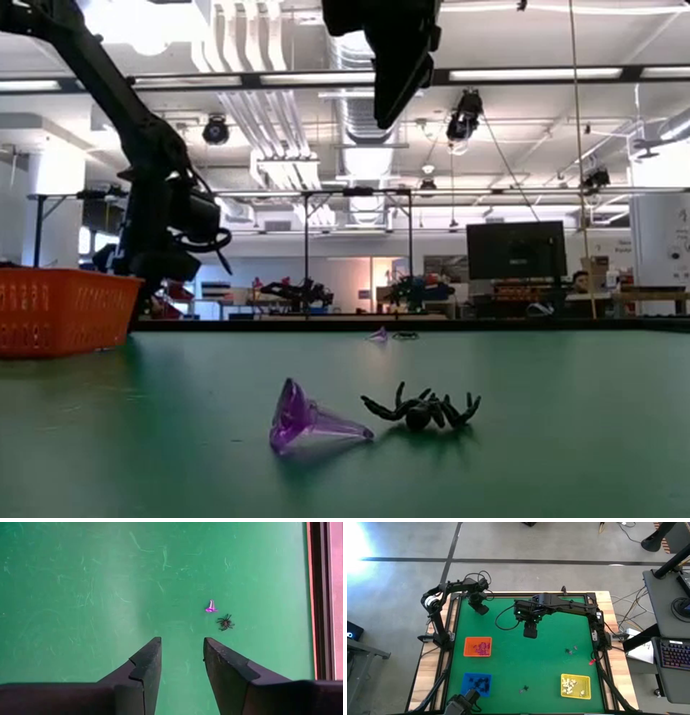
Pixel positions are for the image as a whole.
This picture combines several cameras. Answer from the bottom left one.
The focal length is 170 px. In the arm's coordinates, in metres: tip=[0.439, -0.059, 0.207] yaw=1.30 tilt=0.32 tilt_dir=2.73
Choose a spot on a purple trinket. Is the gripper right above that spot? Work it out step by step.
Purple trinket: pixel (211, 606)
Where the gripper would land: (171, 624)
Error right in the image: about 0.072 m
Error up in the image: about 0.031 m
Image right, in the arm's axes = (cos(yaw), sin(yaw)) = (cos(1.30), sin(1.30)) = (0.267, 0.964)
Image up, in the arm's axes = (-sin(yaw), cos(yaw)) = (-0.964, 0.267)
Move = error right * image right + error up * image up = 0.072 * (0.267, 0.964) + 0.031 * (-0.964, 0.267) = (-0.011, 0.078) m
New position = tip + move = (0.439, -0.059) + (-0.011, 0.078) = (0.428, 0.019) m
Length of the move = sqrt((-0.011)^2 + 0.078^2) = 0.079 m
Lined up (within 0.02 m)? 0.079 >= 0.02, so no
